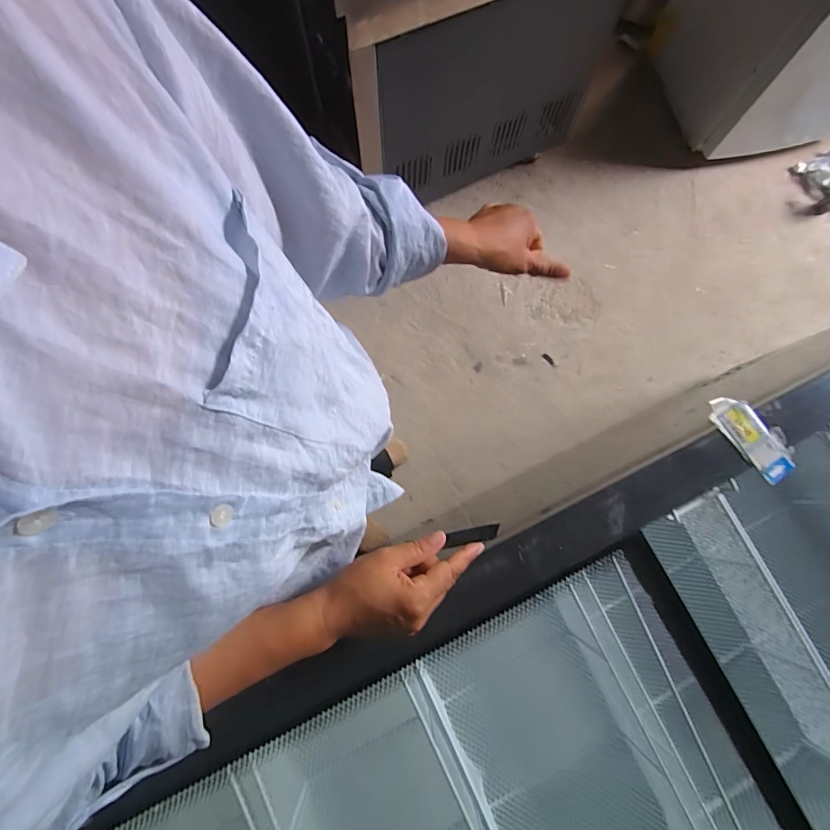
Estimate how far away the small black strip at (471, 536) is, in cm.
42.1
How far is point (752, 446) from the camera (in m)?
0.51
